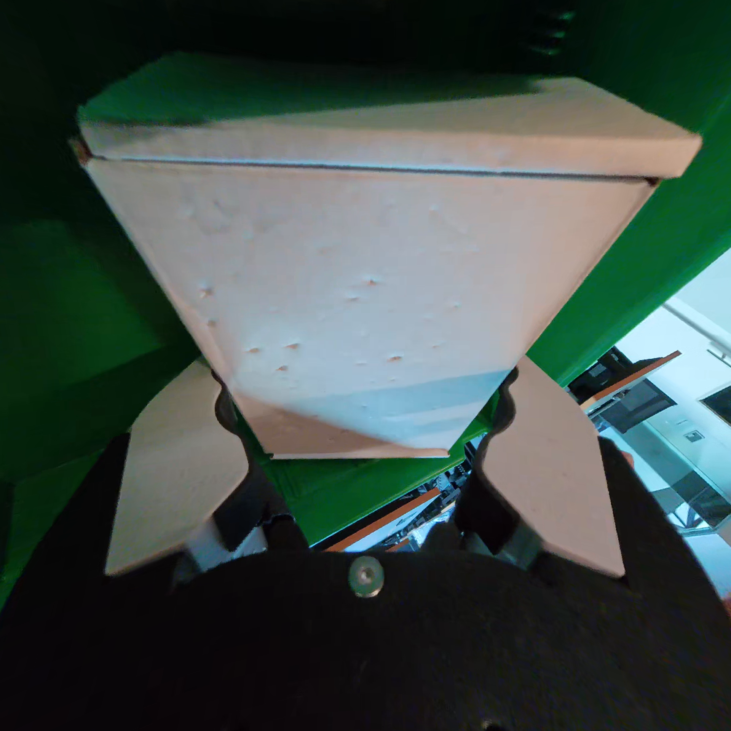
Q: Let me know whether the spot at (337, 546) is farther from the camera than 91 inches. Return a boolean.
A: false
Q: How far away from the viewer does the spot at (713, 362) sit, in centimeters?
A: 352.3 centimeters
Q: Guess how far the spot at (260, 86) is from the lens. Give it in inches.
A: 2.3 inches
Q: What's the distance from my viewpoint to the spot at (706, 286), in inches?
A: 131.5 inches
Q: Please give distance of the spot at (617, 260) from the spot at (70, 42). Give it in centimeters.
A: 17.1 centimeters
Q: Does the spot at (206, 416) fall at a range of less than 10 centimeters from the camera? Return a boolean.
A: true
